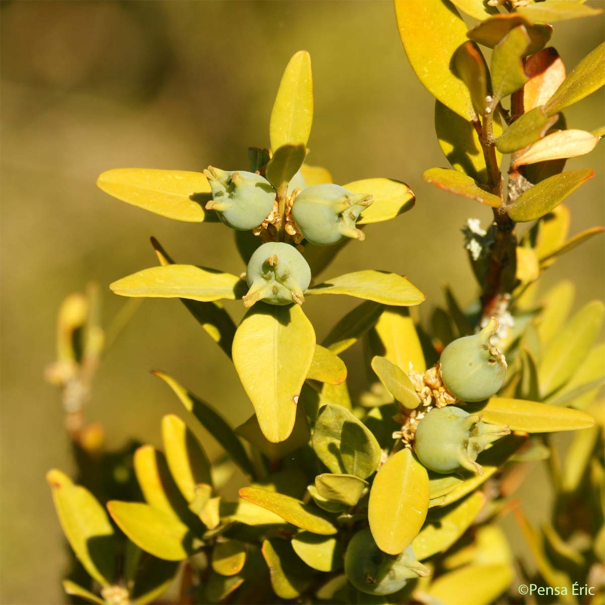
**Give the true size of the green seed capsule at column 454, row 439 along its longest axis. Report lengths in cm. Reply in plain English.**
Looks like 1.1 cm.

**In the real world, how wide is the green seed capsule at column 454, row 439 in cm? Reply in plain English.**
Probably around 0.7 cm.

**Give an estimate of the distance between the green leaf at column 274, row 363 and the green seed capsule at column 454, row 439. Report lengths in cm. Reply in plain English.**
Looks like 2.1 cm.

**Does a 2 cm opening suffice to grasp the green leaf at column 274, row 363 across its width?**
yes

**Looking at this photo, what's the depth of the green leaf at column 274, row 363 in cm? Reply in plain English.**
That's 10.6 cm.

